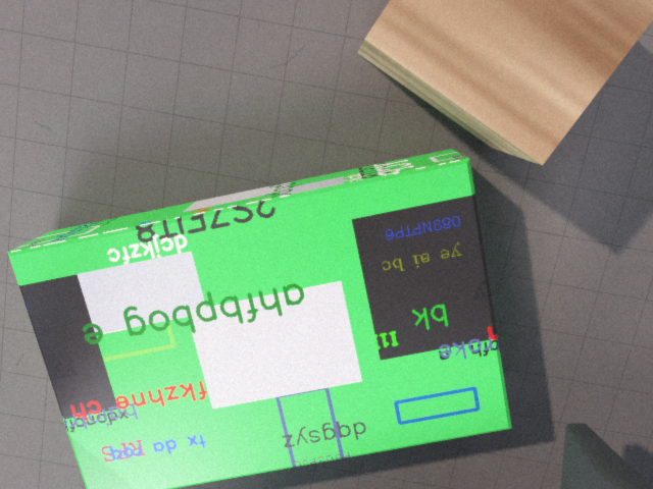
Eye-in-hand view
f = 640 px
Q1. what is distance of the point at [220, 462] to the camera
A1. Roughly 13.7 cm

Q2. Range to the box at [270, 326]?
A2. Roughly 12.9 cm

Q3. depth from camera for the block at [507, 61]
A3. Roughly 10.3 cm

